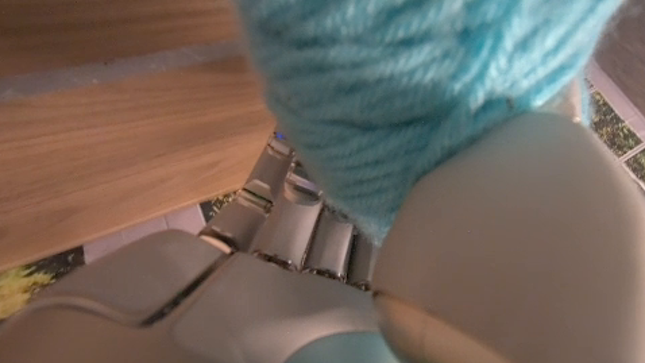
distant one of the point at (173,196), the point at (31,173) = point at (173,196)
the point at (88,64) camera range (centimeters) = 27.6
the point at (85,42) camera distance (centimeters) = 26.3
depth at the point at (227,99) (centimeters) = 36.7
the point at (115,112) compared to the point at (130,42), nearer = point at (130,42)
